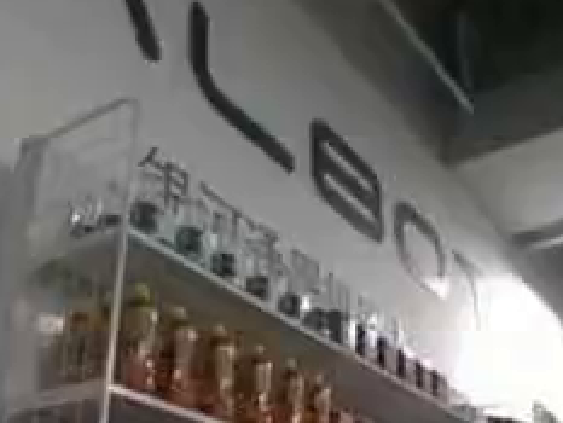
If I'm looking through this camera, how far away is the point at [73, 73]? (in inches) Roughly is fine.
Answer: Depth: 23 in.
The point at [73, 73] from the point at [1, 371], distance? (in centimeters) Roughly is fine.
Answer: Around 24 cm, point to point.
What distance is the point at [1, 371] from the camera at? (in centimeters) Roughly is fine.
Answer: About 44 cm from the camera.
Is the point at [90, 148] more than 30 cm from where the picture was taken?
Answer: Yes
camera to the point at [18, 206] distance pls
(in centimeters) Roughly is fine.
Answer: I'd estimate 50 cm.
